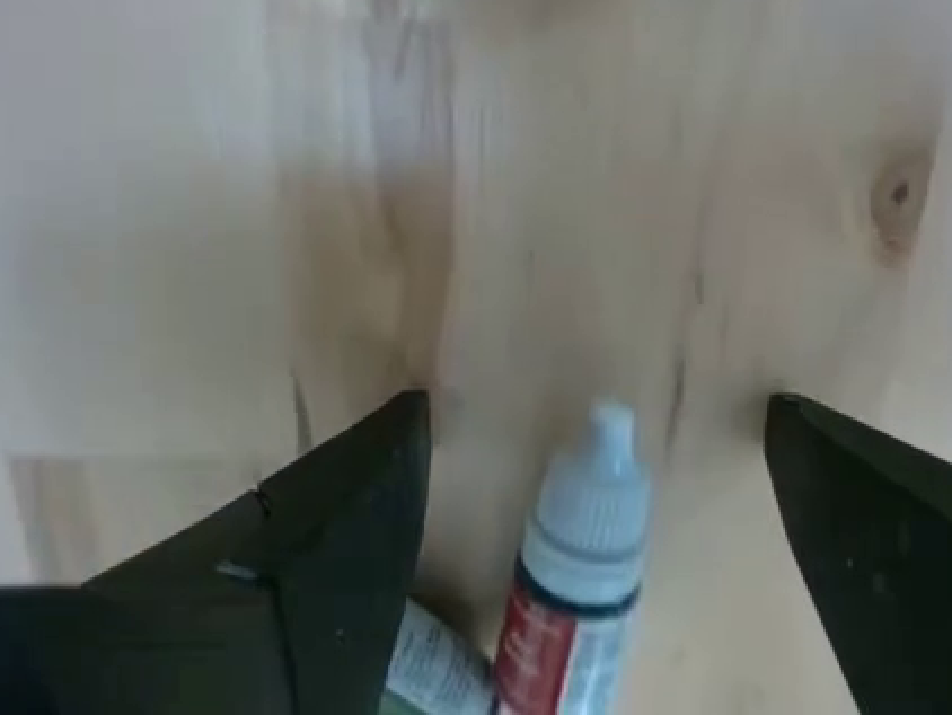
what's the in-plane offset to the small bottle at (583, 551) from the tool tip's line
left by 5 mm and down by 12 mm

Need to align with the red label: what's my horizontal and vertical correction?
left by 12 mm and down by 26 mm

